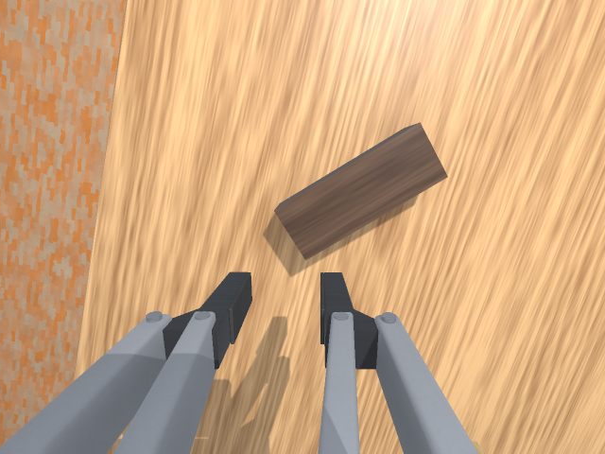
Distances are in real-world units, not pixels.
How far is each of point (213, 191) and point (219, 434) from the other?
200mm

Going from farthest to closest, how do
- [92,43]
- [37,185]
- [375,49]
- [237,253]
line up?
1. [37,185]
2. [92,43]
3. [237,253]
4. [375,49]

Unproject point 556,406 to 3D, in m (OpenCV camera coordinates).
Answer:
(0.213, 0.151, 0.265)

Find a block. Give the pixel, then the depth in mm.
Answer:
(361, 190), 200 mm

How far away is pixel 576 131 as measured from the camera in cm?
22.2

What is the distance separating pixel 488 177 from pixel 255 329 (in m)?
0.21

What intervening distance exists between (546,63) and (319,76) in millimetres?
154

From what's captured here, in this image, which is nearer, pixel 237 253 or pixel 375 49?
pixel 375 49

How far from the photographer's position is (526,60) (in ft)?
0.70

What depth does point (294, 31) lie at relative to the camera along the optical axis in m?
0.22

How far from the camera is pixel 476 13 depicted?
21.0 centimetres

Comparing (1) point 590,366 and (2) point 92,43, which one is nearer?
(1) point 590,366

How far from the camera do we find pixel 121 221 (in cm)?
24.6

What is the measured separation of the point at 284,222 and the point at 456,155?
0.13 metres

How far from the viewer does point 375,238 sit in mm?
242

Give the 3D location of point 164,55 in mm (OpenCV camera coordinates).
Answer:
(-89, -111, 223)

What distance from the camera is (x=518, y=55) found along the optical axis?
214 mm

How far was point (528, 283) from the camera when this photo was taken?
245 millimetres
